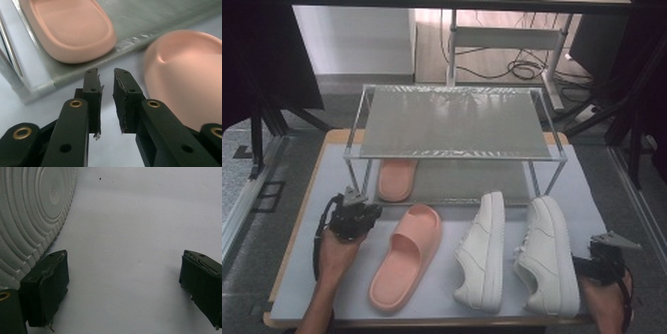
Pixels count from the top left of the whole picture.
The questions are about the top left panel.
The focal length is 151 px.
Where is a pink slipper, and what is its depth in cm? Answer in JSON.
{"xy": [71, 29], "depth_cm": 16.3}
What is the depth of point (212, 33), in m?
0.220
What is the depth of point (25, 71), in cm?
17.4
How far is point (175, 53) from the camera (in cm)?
15.4
